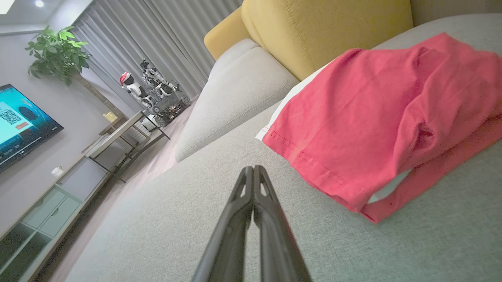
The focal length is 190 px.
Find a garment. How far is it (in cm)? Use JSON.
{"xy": [377, 117], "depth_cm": 16.7}
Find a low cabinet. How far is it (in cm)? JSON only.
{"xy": [47, 204], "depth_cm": 174.1}
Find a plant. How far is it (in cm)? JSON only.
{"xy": [58, 51], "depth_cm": 255.8}
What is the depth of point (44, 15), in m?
2.892
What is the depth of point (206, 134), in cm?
70.5
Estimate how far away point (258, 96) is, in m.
0.661
